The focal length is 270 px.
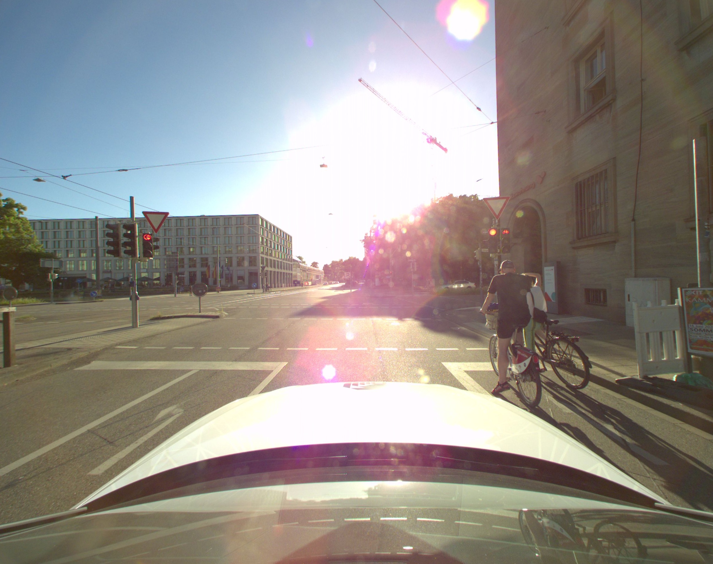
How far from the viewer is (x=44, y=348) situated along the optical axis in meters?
6.27

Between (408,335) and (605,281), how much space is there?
6382mm

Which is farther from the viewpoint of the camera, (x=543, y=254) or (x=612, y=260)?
(x=543, y=254)

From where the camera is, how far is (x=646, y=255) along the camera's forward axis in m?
7.06

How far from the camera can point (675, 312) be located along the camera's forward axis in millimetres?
3678

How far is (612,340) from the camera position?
5.92 meters

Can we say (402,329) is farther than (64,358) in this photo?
Yes

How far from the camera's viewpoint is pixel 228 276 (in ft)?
251

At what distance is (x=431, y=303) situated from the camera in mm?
17957

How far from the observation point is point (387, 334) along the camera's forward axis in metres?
7.96

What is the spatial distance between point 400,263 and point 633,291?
3721cm

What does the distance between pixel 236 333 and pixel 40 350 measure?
13.4ft

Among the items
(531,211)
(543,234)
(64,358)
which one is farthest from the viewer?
(531,211)

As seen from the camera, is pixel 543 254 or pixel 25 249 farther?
pixel 25 249

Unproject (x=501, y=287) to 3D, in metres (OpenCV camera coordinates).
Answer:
(1.97, 0.09, 3.76)

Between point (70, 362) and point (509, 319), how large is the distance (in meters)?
8.01

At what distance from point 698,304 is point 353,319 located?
355 inches

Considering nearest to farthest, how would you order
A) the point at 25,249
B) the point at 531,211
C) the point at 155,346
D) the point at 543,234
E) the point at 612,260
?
the point at 155,346 → the point at 612,260 → the point at 543,234 → the point at 531,211 → the point at 25,249

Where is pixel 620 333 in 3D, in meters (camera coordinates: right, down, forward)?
(6.27, 1.26, 6.47)

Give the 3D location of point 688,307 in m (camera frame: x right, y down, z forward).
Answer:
(4.41, 0.35, 3.59)

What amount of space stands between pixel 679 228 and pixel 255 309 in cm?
1659

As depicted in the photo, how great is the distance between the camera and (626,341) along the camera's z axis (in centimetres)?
571

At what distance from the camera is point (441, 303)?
17.8 meters
